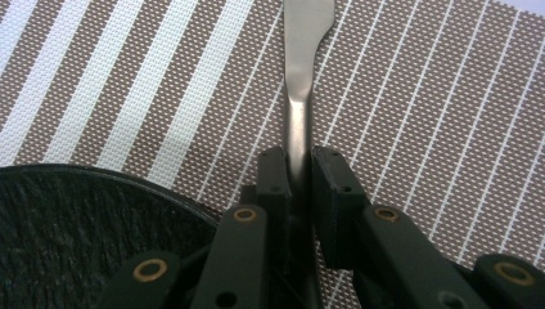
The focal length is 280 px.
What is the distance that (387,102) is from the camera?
0.377ft

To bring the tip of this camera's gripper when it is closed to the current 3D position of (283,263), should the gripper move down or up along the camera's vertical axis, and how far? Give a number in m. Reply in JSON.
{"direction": "down", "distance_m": 0.023}

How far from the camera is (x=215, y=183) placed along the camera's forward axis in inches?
4.57

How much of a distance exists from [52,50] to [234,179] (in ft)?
0.32

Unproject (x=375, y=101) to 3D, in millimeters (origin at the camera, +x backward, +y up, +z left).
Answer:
(-115, 22, -43)

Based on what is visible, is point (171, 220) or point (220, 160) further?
point (220, 160)

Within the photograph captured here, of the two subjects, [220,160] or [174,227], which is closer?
[174,227]

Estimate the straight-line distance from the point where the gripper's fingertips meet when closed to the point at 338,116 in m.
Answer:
0.03

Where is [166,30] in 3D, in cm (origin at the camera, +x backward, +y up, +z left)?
(-12.0, 5.3, 4.5)

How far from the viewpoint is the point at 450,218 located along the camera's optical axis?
0.11m

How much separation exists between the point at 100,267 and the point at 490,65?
17.1cm

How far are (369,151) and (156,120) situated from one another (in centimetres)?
9.0

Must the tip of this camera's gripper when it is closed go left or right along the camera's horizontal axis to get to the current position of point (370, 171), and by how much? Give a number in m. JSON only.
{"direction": "right", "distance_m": 0.031}

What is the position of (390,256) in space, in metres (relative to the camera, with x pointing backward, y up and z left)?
(-0.055, -0.020, -0.024)

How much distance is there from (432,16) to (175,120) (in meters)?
0.12

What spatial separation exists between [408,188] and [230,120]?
7.8 cm

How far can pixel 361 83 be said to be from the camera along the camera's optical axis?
0.380ft

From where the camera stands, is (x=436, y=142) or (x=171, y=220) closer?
(x=171, y=220)

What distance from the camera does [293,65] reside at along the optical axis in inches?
3.81

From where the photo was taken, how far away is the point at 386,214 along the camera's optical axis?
71 mm

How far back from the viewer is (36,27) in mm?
122

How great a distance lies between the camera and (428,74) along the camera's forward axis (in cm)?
11.5

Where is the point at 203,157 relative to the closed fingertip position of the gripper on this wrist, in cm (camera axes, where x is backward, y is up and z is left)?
(-0.4, 0.5, 3.7)

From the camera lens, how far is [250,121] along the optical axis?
0.383 feet
